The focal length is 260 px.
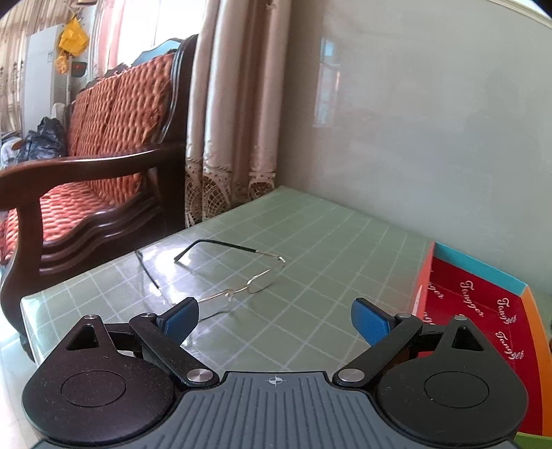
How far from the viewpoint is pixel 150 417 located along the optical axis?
4.2cm

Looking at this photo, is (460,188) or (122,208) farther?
(122,208)

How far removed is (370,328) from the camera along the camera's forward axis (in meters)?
0.111

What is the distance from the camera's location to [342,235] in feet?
1.295

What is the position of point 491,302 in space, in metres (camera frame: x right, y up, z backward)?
(0.296, -0.088, -0.252)

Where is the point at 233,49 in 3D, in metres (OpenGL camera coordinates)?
(-0.086, 0.381, -0.417)

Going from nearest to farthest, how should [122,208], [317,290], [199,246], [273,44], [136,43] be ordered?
[317,290]
[199,246]
[273,44]
[122,208]
[136,43]

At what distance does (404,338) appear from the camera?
7.6 centimetres

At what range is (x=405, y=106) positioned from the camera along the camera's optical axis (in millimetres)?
399

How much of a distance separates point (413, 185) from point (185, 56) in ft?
2.041

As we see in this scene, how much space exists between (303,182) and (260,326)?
16.85 inches

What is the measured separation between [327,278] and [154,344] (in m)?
0.245

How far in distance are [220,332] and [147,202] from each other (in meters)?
0.548

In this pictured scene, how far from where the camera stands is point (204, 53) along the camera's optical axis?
428 millimetres

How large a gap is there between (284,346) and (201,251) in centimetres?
16.2

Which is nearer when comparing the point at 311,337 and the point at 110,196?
the point at 311,337

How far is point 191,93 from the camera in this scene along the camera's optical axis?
0.474 meters

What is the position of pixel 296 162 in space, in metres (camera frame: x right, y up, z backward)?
(0.048, 0.175, -0.584)

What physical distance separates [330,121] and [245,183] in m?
0.240

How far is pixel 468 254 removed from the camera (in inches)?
16.03

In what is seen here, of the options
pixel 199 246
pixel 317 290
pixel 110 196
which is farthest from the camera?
pixel 110 196

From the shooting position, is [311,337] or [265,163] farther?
[265,163]

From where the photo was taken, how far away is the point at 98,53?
40.81 inches
